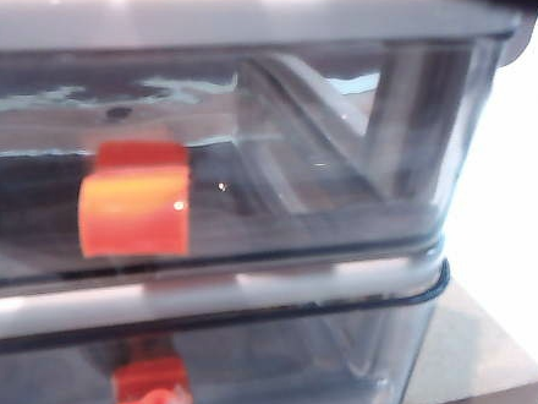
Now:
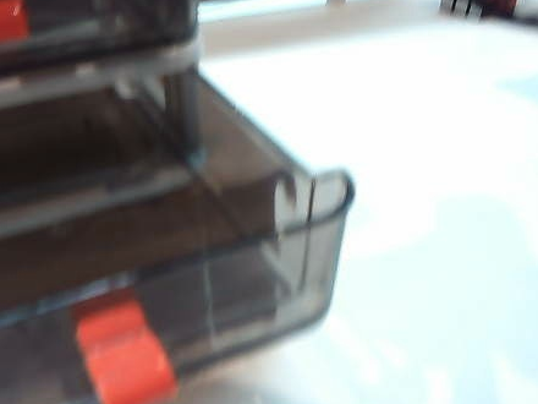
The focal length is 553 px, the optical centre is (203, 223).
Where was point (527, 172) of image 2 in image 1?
out of view
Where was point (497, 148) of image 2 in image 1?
out of view
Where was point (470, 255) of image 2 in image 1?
out of view
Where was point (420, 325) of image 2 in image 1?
out of view
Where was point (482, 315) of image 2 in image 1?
out of view
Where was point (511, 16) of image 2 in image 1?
out of view
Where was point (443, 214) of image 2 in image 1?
out of view
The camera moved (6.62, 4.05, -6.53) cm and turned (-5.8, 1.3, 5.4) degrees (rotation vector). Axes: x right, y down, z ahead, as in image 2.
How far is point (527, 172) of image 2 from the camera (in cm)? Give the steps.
In image 1: out of view, so can't triangulate
Depth: about 38.1 cm
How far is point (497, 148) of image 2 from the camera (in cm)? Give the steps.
In image 1: out of view, so can't triangulate
Depth: about 40.8 cm
